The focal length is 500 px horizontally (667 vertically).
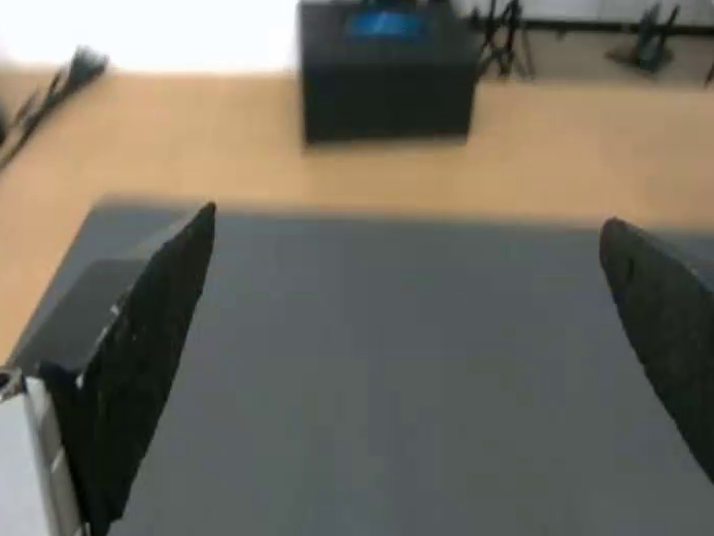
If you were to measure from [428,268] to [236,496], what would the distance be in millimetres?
242

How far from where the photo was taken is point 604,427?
39.5 cm

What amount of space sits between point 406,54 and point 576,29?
2.702 metres

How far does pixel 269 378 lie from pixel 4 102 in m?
0.515

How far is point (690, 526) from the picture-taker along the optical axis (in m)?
0.350

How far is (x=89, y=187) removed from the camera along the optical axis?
0.556 meters

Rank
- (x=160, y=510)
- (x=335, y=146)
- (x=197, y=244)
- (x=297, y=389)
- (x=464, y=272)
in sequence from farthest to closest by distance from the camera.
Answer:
1. (x=335, y=146)
2. (x=464, y=272)
3. (x=297, y=389)
4. (x=160, y=510)
5. (x=197, y=244)

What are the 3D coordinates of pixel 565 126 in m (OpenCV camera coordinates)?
(0.287, -0.147, 0.676)

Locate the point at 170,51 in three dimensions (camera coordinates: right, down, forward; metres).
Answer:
(-0.261, -0.228, 0.687)

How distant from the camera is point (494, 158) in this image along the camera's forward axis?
62.5 centimetres

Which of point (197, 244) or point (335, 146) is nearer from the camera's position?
point (197, 244)

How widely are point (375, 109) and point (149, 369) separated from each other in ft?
1.685

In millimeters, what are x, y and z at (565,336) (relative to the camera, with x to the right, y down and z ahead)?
(188, 46, 449)

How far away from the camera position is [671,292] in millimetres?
100

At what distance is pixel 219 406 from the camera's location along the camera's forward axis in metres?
0.391

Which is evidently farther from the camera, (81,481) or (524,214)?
(524,214)

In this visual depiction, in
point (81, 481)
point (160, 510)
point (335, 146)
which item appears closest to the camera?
point (81, 481)

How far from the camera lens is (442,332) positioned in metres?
0.448

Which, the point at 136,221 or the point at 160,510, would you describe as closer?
the point at 160,510

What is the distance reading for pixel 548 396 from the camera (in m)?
0.410

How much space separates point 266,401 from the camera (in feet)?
1.305

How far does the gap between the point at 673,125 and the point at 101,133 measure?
2.545 ft

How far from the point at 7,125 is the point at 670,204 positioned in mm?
808
